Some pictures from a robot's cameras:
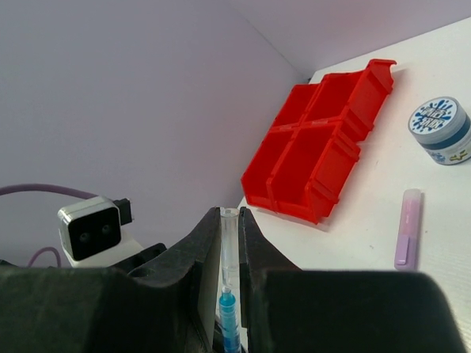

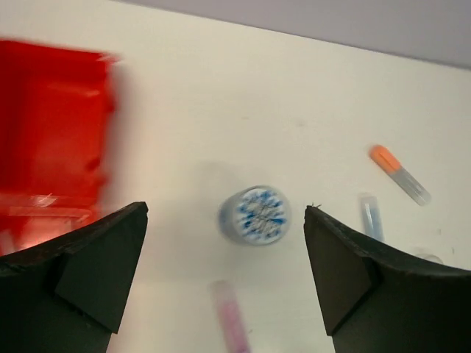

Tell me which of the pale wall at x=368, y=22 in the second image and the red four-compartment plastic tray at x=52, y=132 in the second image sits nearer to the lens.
The red four-compartment plastic tray

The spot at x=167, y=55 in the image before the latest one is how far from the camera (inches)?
30.3 inches

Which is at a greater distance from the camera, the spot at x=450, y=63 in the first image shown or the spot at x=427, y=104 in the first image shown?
The spot at x=450, y=63 in the first image shown

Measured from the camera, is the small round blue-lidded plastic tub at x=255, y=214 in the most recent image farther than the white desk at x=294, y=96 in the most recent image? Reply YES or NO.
NO

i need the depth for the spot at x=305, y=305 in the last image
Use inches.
14.2 inches

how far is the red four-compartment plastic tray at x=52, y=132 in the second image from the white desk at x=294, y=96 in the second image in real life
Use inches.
12.3 inches

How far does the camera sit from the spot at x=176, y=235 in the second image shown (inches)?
13.2 inches

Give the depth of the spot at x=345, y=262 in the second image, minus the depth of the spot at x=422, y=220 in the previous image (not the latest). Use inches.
-12.2 inches

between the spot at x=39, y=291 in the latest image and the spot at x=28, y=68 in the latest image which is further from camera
The spot at x=28, y=68 in the latest image

